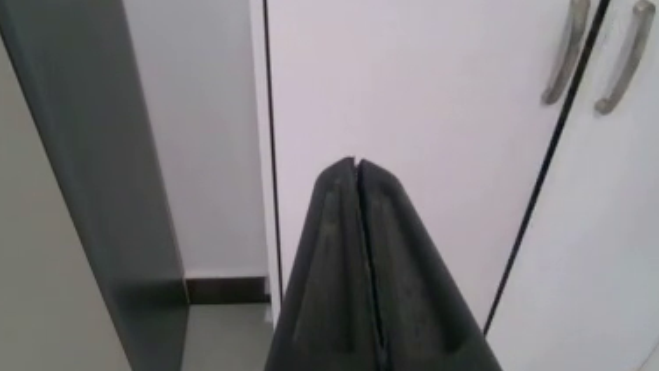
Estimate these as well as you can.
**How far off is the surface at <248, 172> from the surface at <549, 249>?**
~45.5 cm

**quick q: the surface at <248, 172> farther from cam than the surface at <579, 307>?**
yes

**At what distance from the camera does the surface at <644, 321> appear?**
I'd say 74.5 cm.

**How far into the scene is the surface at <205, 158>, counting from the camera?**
Around 86.6 cm.

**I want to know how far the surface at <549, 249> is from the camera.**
About 63.0 cm from the camera.

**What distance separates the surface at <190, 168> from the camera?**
Maybe 87.9 cm.

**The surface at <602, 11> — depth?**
Roughly 44.9 cm.

